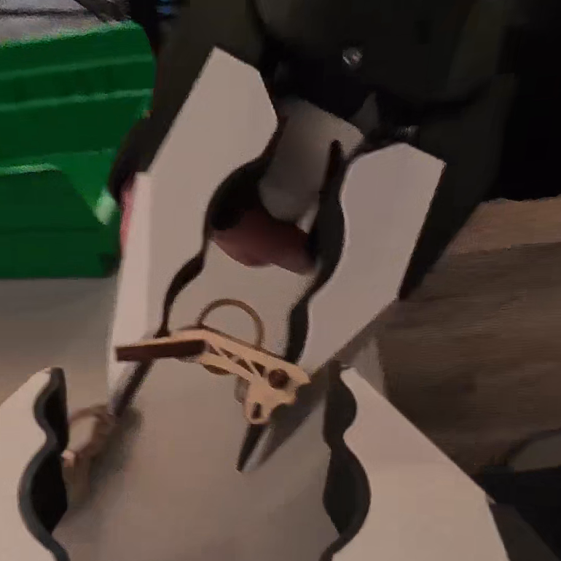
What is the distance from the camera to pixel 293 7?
184mm

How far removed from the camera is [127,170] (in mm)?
204

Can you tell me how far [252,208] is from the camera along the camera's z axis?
22.5cm

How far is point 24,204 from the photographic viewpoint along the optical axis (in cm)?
41.8

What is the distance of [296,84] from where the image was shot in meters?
0.194

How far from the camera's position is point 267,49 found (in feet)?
0.618
